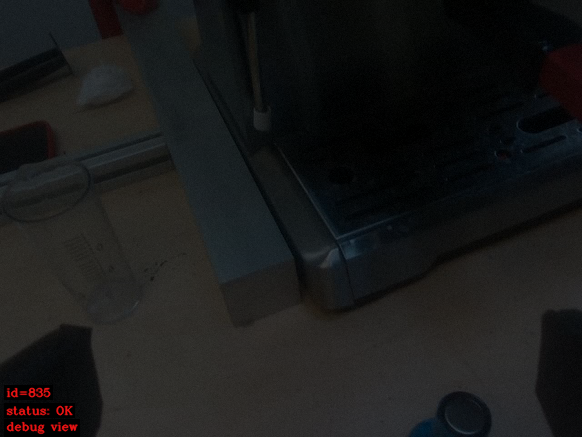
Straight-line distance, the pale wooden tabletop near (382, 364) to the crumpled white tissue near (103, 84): 40.0 cm.
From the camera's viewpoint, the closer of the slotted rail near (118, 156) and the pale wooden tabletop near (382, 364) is the pale wooden tabletop.
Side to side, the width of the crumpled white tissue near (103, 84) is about 5.4 cm.
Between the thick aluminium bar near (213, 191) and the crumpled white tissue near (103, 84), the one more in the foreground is the thick aluminium bar.
